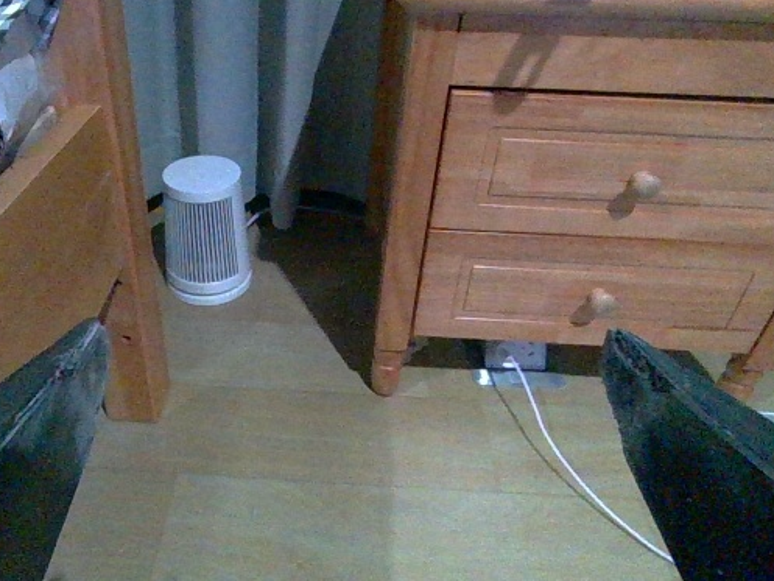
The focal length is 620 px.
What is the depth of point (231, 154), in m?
0.870
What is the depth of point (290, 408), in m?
0.747
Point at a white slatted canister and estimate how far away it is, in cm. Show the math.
Pixel: (207, 228)
Edges: (204, 154), (209, 304)
Size in pixels = sqrt((209 - 204)^2 + (304 - 154)^2) = 150 px
Actual size: about 21.5 cm
Distance from the camera = focal length * actual size / size in pixels = 620 * 21.5 / 150 = 88.9 cm
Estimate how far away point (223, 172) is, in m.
0.870
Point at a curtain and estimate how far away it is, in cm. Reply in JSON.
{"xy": [253, 5], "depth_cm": 82.3}
